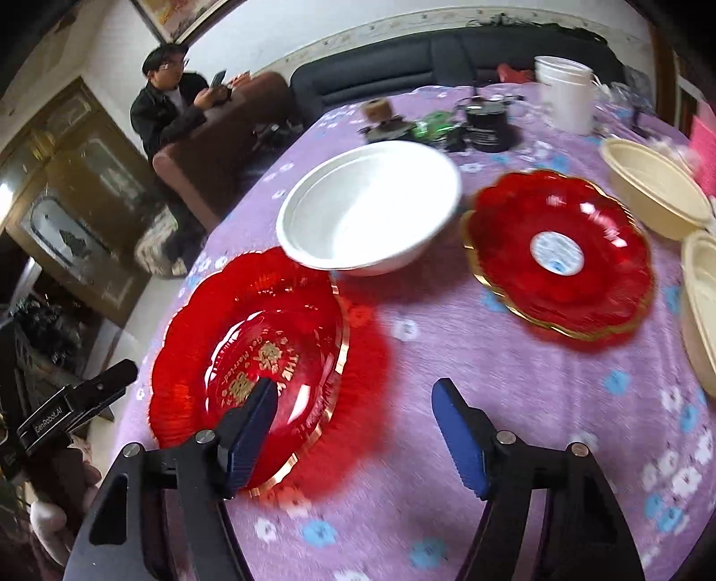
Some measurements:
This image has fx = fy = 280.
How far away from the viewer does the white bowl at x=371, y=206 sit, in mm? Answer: 250
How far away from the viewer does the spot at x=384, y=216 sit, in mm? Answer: 240
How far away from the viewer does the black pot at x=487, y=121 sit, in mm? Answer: 238
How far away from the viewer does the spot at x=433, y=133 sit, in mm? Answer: 295
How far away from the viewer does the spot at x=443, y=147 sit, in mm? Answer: 298
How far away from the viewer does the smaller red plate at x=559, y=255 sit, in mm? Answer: 173
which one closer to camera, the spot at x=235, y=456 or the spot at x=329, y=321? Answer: spot at x=235, y=456
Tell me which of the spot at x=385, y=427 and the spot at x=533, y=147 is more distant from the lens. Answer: spot at x=533, y=147
